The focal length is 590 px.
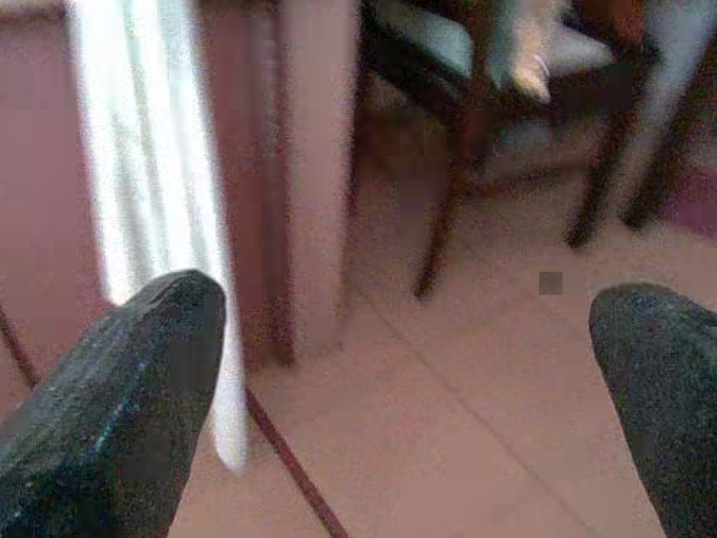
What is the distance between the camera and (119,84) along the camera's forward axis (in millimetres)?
484

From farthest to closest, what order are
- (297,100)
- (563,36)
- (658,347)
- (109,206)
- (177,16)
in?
(563,36), (297,100), (109,206), (177,16), (658,347)

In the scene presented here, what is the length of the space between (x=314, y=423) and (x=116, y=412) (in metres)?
0.907

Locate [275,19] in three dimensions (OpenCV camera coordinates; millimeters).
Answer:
(-86, -258, 606)

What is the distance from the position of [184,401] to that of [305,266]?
81.0 centimetres

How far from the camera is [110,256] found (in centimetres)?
59.9

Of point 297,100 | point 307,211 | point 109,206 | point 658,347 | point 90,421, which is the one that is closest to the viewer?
point 90,421

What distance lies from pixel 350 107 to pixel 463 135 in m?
0.236

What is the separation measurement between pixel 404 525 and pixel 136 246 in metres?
0.537

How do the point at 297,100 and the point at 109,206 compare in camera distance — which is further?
the point at 297,100

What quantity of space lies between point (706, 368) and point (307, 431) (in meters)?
0.898

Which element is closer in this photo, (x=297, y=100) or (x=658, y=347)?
(x=658, y=347)

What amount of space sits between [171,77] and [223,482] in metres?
0.611

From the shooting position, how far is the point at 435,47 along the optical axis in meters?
0.892

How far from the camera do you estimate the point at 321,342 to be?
102.2 centimetres

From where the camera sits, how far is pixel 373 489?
34.28 inches

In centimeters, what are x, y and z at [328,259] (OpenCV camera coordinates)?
(-4.5, -1.5, 90.4)

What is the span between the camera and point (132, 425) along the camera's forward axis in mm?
65

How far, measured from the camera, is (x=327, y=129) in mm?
764

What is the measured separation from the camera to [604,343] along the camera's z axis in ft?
0.322

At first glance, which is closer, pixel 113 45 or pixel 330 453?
pixel 113 45

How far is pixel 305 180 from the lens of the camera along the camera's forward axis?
2.612 ft

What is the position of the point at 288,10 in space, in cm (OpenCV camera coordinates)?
(-7.2, -26.7, 60.7)
